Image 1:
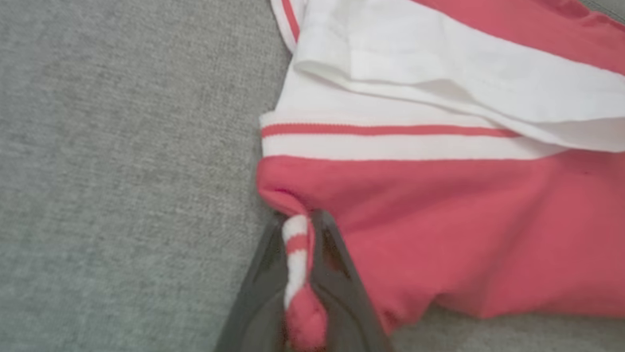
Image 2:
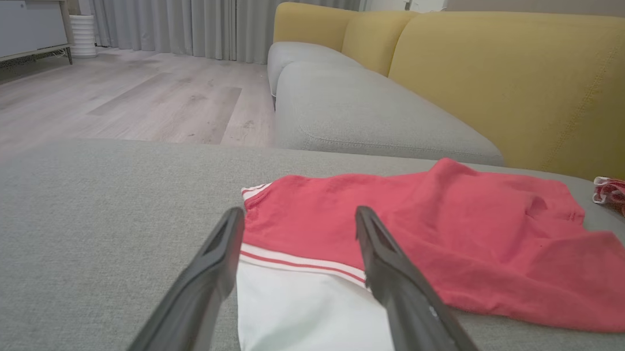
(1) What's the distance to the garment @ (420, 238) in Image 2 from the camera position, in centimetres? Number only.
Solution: 23.8
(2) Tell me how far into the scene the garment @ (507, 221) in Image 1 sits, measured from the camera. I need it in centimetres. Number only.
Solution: 11.3
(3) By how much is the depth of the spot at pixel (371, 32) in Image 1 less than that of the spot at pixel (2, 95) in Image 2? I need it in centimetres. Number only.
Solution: 132.8
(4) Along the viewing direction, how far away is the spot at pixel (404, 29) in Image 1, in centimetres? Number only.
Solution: 14.1
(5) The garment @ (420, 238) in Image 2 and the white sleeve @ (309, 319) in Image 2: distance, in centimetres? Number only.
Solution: 11.5
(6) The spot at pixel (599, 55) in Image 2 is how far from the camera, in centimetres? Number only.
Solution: 61.3
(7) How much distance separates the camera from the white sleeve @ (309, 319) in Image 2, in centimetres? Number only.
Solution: 18.5
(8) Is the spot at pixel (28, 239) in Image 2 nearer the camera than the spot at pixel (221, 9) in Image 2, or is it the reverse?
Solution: spot at pixel (28, 239) in Image 2
